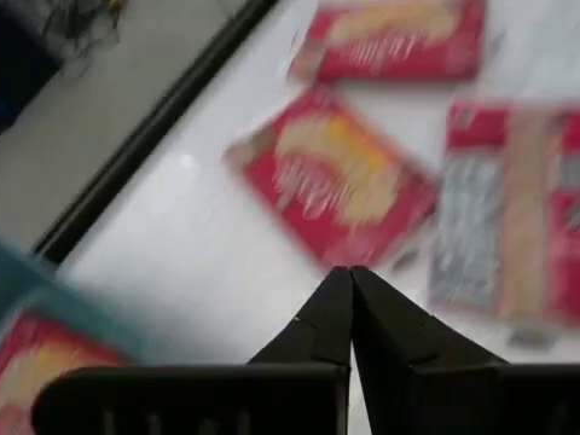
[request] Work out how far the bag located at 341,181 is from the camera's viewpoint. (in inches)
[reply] Its depth is about 11.3 inches.
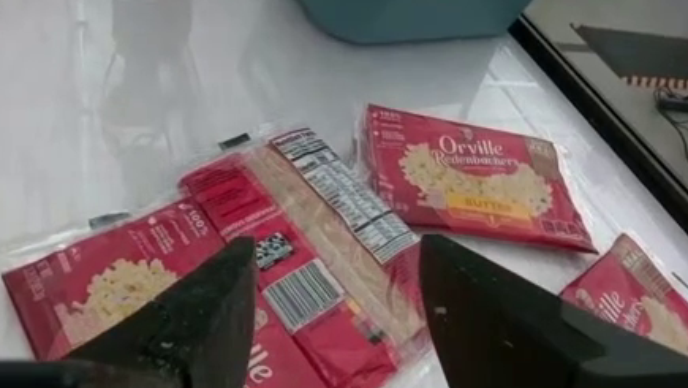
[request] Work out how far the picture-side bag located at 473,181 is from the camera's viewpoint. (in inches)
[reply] Its depth is about 14.5 inches.
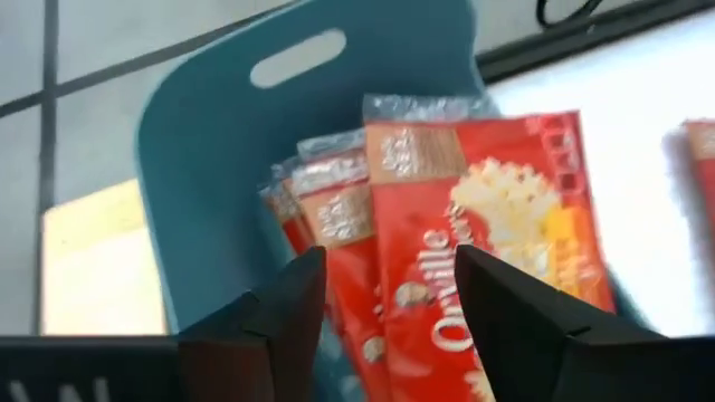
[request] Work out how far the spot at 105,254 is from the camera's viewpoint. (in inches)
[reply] Its depth is about 11.7 inches.
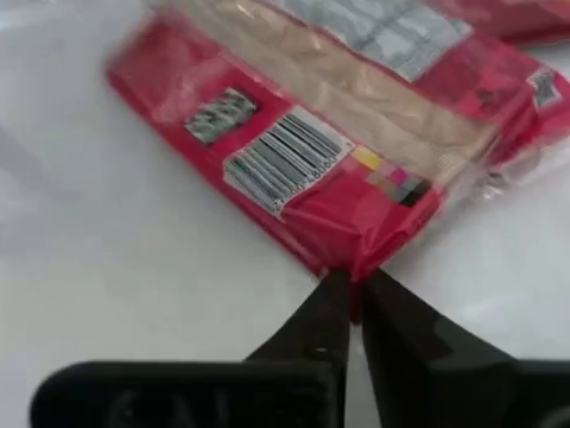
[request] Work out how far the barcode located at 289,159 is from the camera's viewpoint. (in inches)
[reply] Its depth is about 4.6 inches.
